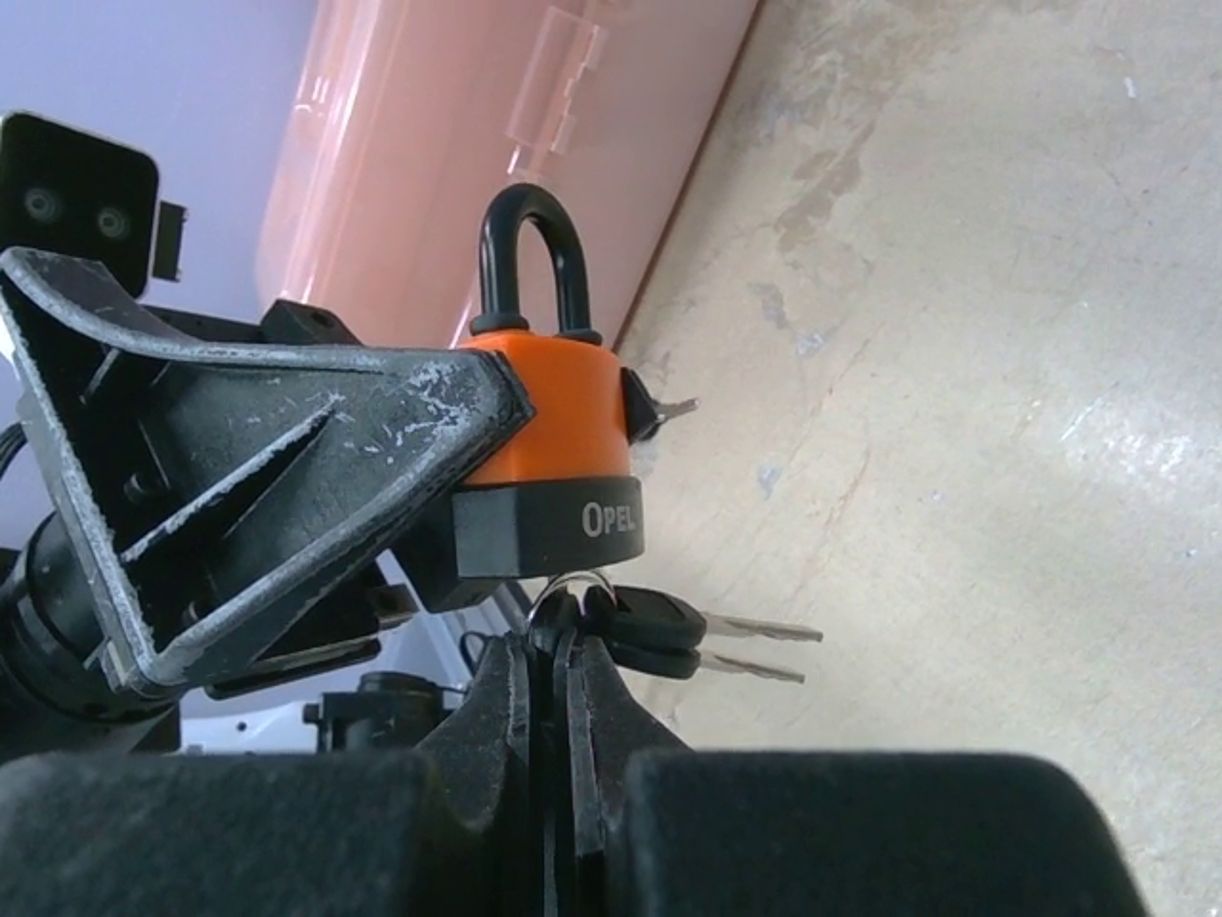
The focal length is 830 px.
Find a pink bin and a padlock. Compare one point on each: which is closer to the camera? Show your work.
Pink bin: pixel (468, 96), depth ≈ 43.7 cm
Padlock: pixel (547, 505), depth ≈ 14.4 cm
Comparison: 14.4 < 43.7
Closer to the camera: padlock
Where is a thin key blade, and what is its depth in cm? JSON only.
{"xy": [760, 667], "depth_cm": 40.4}
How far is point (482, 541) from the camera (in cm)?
14.3
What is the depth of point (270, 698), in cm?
49.7
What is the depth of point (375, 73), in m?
0.421
